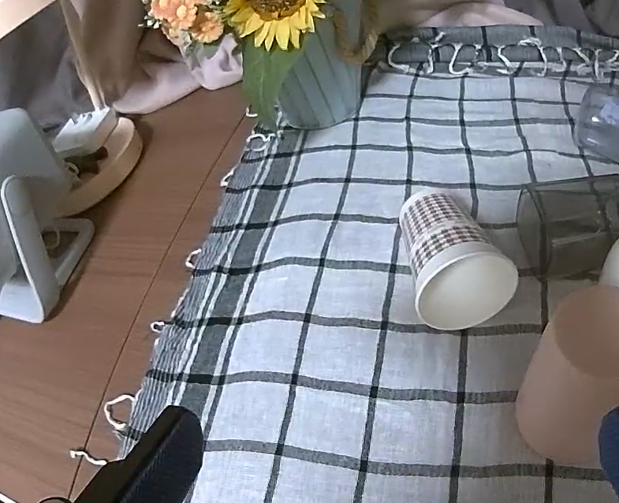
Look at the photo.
the dark smoky cup at x=579, y=221 camera range	36.1 cm
depth at the plaid paper cup at x=457, y=257	29.7 cm
the checked cloth at x=327, y=407 distance from lens	32.6 cm
depth of the wooden table at x=35, y=375	42.4 cm
farther from viewpoint the pink cup at x=583, y=367 vs the sunflower vase at x=311, y=76	the sunflower vase
the point at x=350, y=291 or the point at x=140, y=154 in front	the point at x=350, y=291
shallower of the point at x=381, y=434 and the point at x=87, y=501	the point at x=87, y=501
the point at x=501, y=298 distance from viewpoint	32.3 cm
